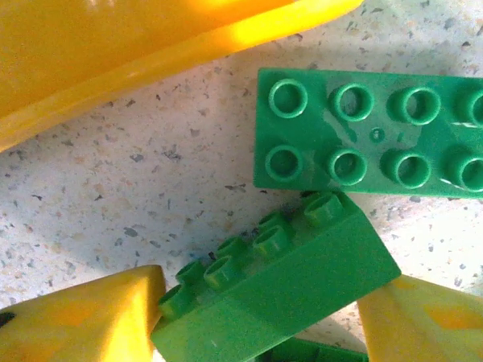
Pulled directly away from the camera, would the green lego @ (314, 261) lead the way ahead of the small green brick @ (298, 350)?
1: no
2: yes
1
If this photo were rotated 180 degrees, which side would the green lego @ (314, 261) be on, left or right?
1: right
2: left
2
